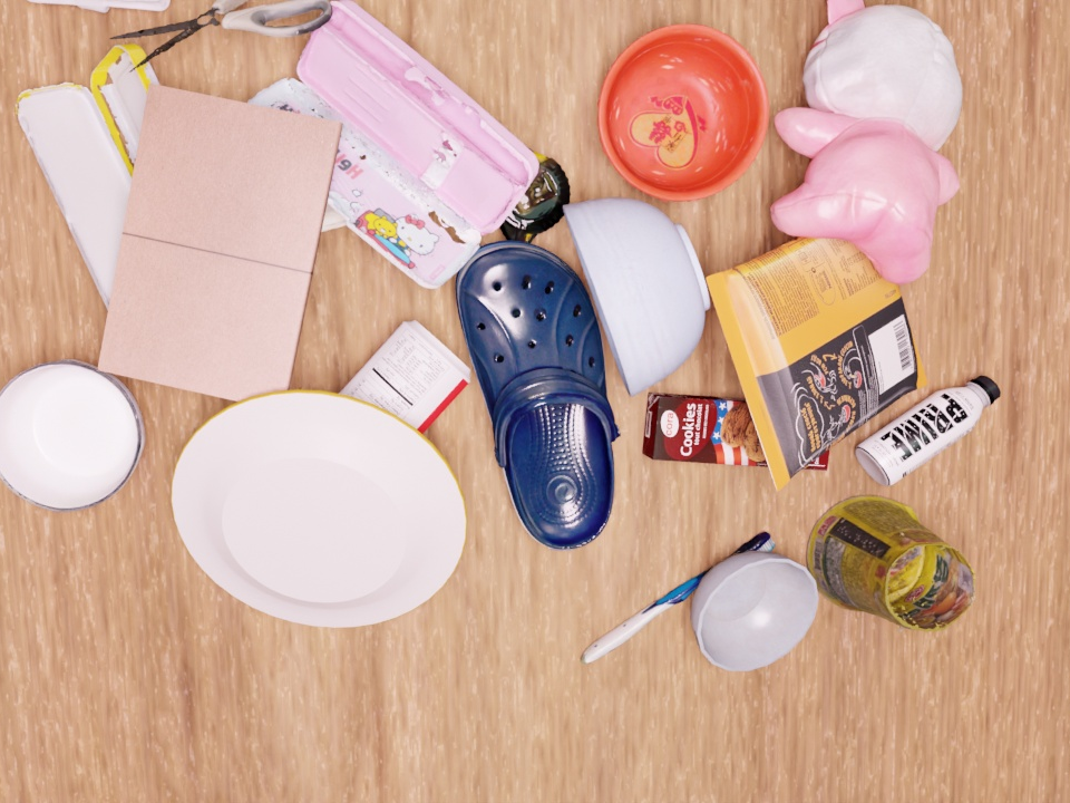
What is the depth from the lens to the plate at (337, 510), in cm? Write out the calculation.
Edge pixels: (171, 508), (464, 508)
Physical size across the view ≈ 22.3 cm
Apparent size = 464 − 171 = 293 px
Focal length ≈ 1020 px
Depth = focal length × physical size ÷ apparent size = 1020 × 22.3 ÷ 293 = 77.6 cm
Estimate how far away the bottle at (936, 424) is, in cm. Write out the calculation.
Edge pixels: (865, 472), (996, 383)
Physical size across the view ≈ 12.8 cm
Apparent size = √((996 − 865)² + (472 − 383)²) = 158 px
Depth = focal length × physical size ÷ apparent size = 1020 × 12.8 ÷ 158 = 82.6 cm
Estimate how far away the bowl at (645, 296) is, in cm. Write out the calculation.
Edge pixels: (593, 199), (662, 380)
Physical size across the view ≈ 14.1 cm
Apparent size = √((662 − 593)² + (380 − 199)²) = 194 px
Depth = focal length × physical size ÷ apparent size = 1020 × 14.1 ÷ 194 = 74.1 cm
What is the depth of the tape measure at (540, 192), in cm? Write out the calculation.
Edge pixels: (555, 160), (516, 241)
Physical size across the view ≈ 7.0 cm
Apparent size = √((555 − 516)² + (241 − 160)²) = 90 px
Depth = focal length × physical size ÷ apparent size = 1020 × 7.0 ÷ 90 = 79.3 cm
